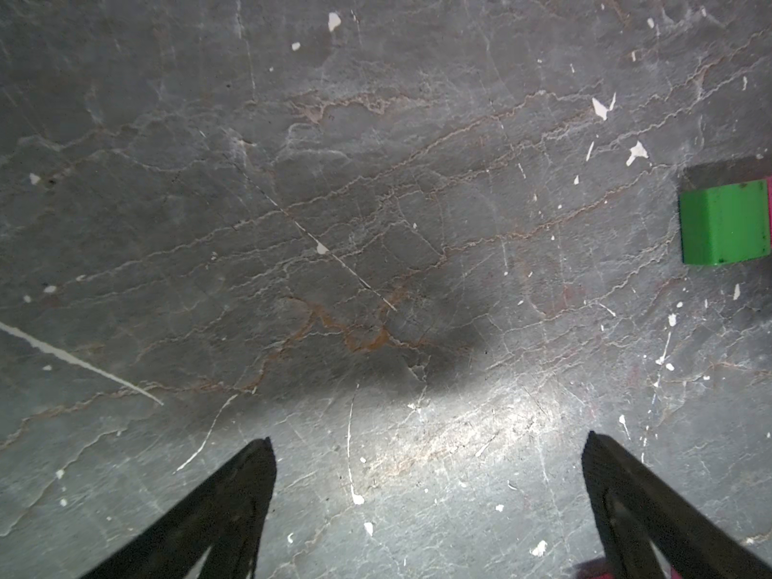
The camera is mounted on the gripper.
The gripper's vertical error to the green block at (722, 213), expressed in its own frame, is 2.0 in up.
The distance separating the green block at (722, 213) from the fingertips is 5.8 in.
